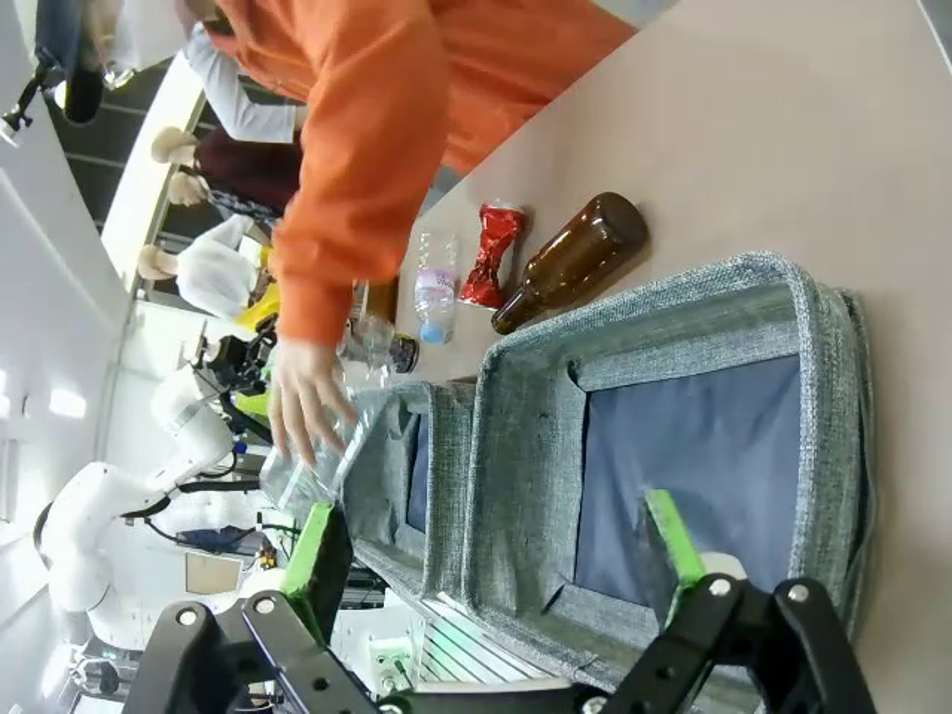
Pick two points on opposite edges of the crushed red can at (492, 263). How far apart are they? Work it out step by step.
Physical span ≈ 12.0 cm
Edges: (482, 305), (507, 202)
Apparent span = √((507 - 482)² + (305 - 202)²) = 106 px
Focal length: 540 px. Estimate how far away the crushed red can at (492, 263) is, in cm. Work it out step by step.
Distance from the camera = focal length · physical span / apparent span = 540 · 12.0 / 106 = 61.1 cm
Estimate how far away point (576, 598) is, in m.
0.396
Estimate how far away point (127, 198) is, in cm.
463.0
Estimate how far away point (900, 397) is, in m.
0.213
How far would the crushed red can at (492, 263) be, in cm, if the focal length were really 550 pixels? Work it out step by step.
Distance from the camera = focal length · physical span / apparent span = 550 · 12.0 / 106 = 62.3 cm
